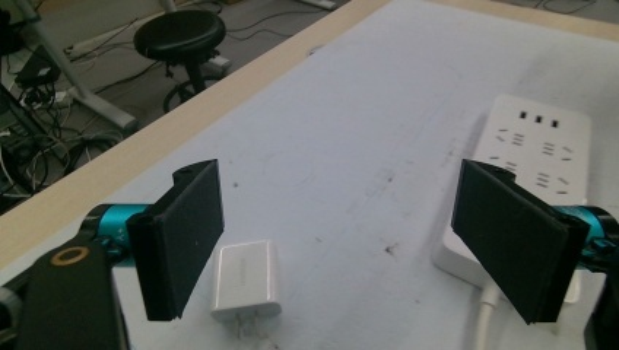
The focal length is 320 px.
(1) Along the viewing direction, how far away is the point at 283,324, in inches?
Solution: 8.6 in
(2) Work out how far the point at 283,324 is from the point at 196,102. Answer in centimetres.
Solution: 32.3 cm
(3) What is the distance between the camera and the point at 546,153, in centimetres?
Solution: 28.1 cm
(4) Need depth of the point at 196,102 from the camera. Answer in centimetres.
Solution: 43.1 cm
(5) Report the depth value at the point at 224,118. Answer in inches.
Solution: 15.0 in
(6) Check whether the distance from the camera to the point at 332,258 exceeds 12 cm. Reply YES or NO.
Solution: YES
